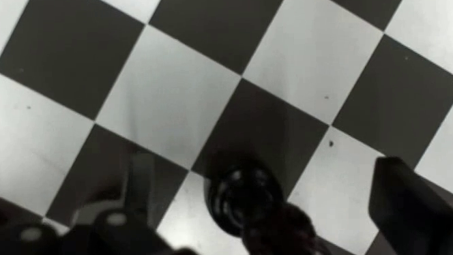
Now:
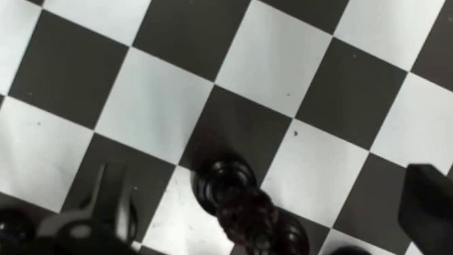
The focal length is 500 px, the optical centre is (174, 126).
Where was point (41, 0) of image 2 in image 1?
out of view
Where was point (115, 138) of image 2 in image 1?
[119, 132]
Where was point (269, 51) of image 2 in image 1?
[308, 44]
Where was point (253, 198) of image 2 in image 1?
[284, 218]
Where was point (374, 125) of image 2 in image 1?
[421, 142]
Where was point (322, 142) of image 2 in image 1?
[360, 156]
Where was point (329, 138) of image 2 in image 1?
[369, 153]
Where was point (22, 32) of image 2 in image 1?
out of view
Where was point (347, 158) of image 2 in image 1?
hidden
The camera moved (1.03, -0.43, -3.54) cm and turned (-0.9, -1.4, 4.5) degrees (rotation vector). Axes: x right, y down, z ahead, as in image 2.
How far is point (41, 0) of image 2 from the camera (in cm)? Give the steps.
In image 1: out of view, so can't triangulate
Depth ≈ 20.5 cm
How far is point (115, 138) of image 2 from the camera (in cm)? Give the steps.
In image 1: (119, 132)
Lens distortion: small
Without the rotation = (119, 132) rotated by (0.9, 1.4, -4.5) degrees = (132, 128)
Disparity in x = 132 − 115 = 17 px
Pixels from centre = 132 − 174 = -42 px
Depth = (focal length × move right − pixels from centre × move ahead) ÷ disparity = (500 × 1.03 − (-42) × (-3.54)) ÷ 17 = (515 − 148.68) ÷ 17 = 366.32 ÷ 17 = 21.5 cm
